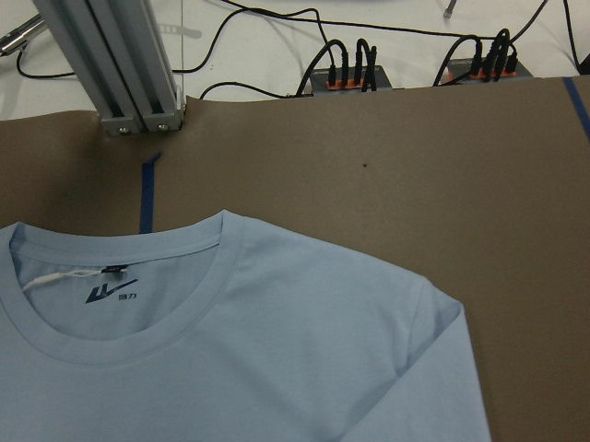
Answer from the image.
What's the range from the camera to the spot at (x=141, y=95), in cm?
33.4cm.
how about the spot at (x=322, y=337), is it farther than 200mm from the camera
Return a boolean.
True
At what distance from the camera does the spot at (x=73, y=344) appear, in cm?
30.3cm.
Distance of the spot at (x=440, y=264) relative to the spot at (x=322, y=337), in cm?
11.0cm.
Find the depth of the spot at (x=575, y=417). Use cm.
29.4cm.
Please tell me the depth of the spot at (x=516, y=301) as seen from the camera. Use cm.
32.6cm.
